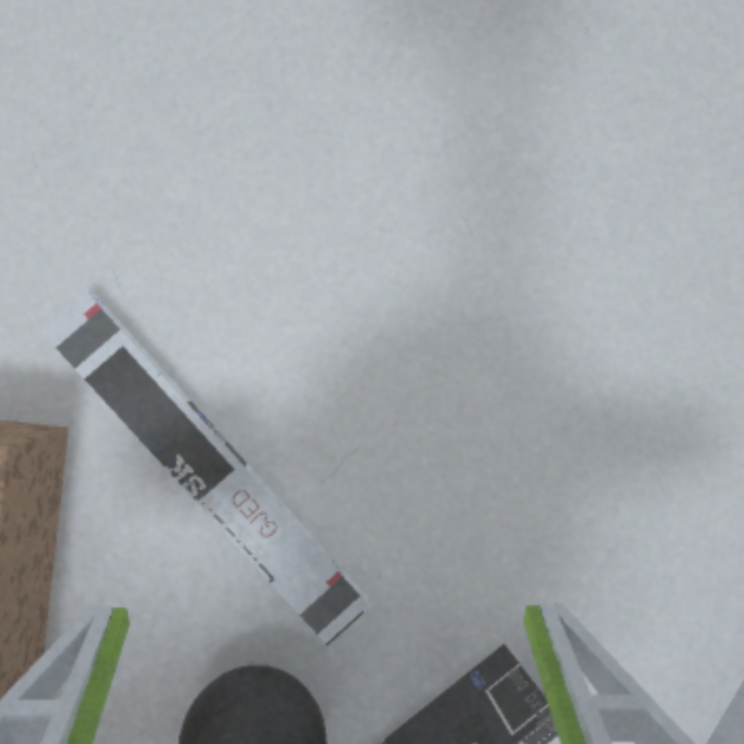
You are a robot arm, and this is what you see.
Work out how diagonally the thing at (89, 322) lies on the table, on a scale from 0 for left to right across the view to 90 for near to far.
49°

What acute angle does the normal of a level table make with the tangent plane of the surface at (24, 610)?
0°

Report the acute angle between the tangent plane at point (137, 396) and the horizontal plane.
0°

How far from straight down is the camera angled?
7°

